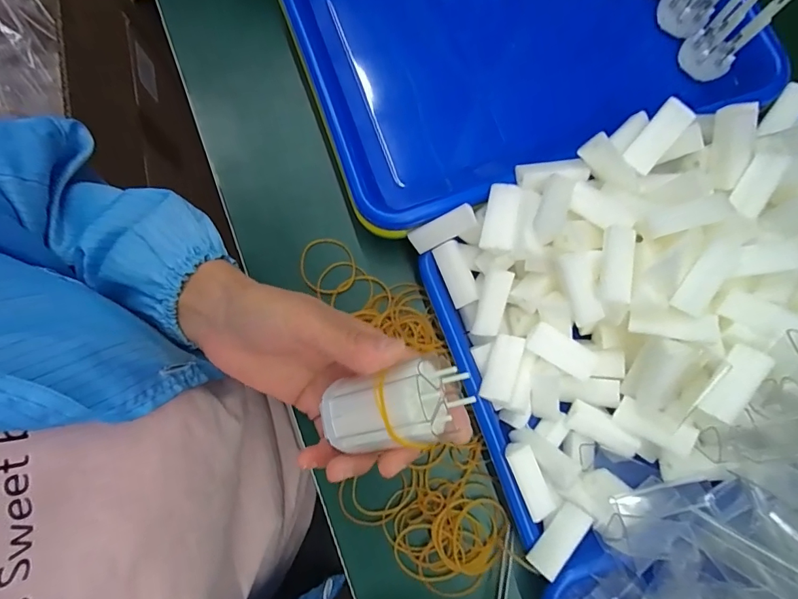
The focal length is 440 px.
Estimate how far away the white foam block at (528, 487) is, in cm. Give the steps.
Edges: (512, 442), (544, 519)
Real size: about 5.3 cm
Apparent size = sqrt((544 - 512)^2 + (519 - 442)^2) = 83 px
Depth = focal length * real size / apparent size = 440 * 5.3 / 83 = 28.1 cm
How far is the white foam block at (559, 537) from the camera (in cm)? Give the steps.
Edges: (581, 509), (538, 572)
Real size: about 4.7 cm
Apparent size = sqrt((581 - 538)^2 + (572 - 509)^2) = 76 px
Depth = focal length * real size / apparent size = 440 * 4.7 / 76 = 27.2 cm
